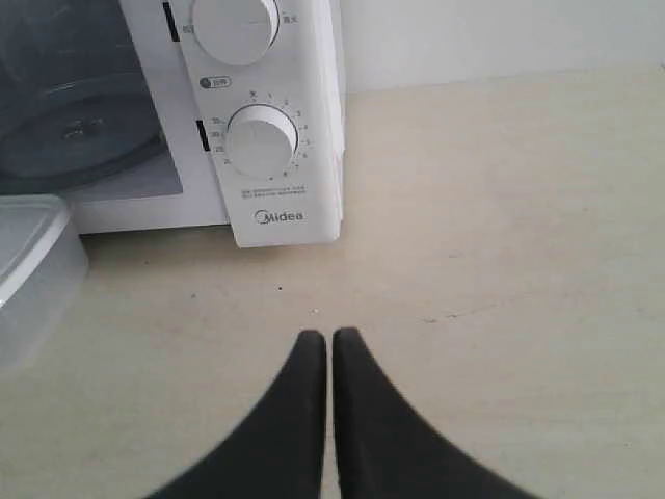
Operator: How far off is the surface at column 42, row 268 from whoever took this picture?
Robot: 0.355 m, roughly.
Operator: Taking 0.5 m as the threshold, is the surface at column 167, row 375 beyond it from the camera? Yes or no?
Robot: No
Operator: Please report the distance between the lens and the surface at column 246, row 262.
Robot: The surface at column 246, row 262 sits about 0.408 m away.
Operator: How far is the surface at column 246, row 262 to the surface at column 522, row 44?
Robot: My estimate is 0.425 m.
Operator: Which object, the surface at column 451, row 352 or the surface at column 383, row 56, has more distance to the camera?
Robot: The surface at column 383, row 56 sits farther back.
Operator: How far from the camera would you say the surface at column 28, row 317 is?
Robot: Somewhere near 0.349 m.
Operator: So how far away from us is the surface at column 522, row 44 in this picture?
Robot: It's roughly 0.603 m from the lens.
